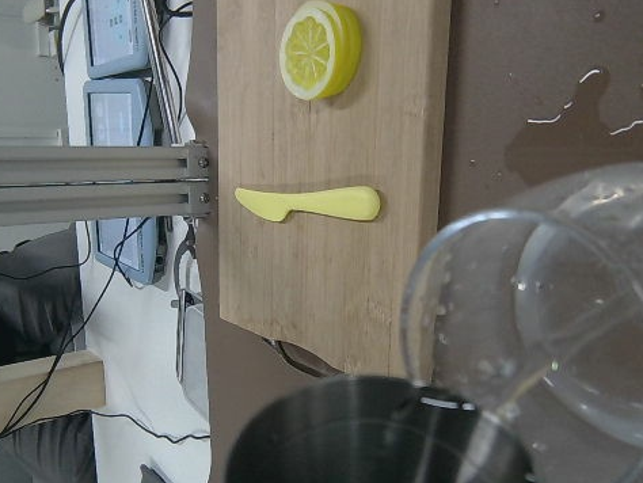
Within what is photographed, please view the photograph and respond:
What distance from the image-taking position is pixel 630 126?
0.300m

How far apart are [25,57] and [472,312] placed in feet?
8.056

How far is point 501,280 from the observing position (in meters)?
0.168

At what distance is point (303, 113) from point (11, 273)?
1.129m

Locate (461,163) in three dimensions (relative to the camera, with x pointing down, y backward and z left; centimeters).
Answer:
(-4.6, -37.5, -8.2)

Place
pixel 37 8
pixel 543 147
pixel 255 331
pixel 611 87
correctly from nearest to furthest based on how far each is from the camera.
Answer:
pixel 611 87 < pixel 543 147 < pixel 255 331 < pixel 37 8

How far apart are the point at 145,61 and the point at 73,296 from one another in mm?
636

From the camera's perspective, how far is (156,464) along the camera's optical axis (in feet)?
3.399

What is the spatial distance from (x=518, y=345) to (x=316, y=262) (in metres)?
0.297

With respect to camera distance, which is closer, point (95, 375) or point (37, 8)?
point (95, 375)

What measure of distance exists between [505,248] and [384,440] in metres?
0.069

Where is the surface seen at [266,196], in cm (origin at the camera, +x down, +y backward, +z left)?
(-3.5, -49.5, 4.3)

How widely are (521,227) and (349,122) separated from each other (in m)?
0.276

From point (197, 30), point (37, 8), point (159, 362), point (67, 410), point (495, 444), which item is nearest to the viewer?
point (495, 444)

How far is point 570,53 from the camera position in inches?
12.57

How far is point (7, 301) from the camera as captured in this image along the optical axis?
1.361 m

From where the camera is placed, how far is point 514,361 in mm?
172

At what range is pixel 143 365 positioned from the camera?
103.7cm

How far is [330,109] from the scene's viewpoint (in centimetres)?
43.7

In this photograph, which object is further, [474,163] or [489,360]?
[474,163]

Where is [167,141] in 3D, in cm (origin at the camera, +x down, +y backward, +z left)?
(-13.8, -87.7, 21.3)

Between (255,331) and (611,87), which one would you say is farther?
(255,331)

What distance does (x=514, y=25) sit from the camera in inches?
13.46
